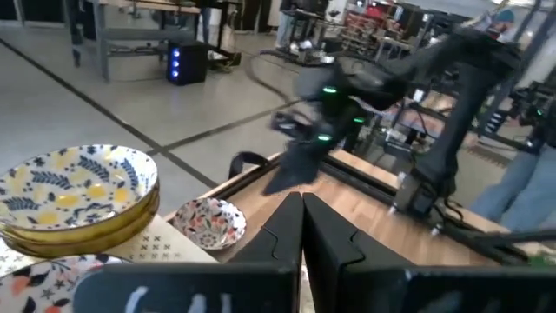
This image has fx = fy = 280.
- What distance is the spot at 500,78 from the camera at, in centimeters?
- It's 49.9 cm away.
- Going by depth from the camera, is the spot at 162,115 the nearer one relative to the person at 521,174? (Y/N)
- N.
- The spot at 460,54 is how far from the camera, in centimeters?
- Roughly 45.7 cm from the viewpoint.
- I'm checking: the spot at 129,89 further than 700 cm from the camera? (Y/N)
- N.
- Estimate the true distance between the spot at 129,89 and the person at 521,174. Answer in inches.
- It comes to 136.3 in.
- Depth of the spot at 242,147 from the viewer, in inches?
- The depth is 101.8 in.
